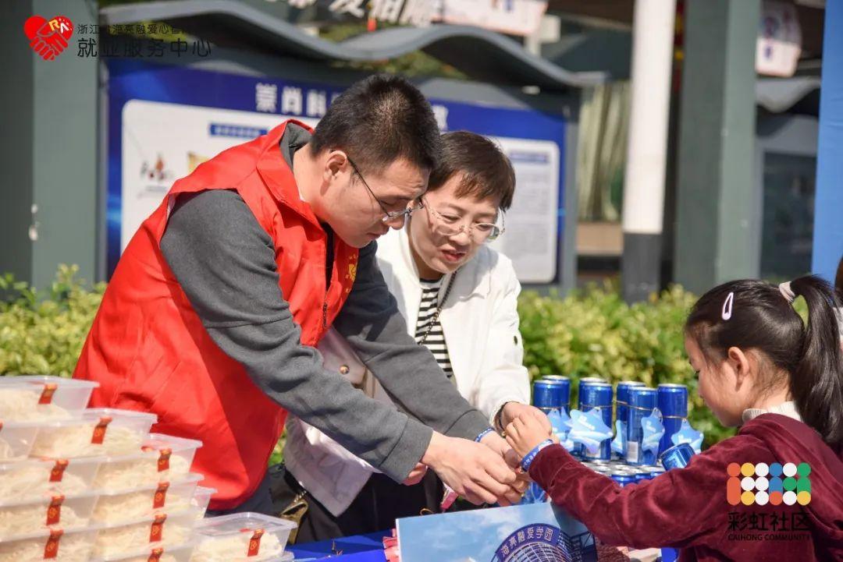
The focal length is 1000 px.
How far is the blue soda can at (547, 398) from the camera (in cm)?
266.0
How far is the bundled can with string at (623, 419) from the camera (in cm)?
267.8
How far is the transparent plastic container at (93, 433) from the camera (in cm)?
176.5
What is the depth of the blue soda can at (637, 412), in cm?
263.3
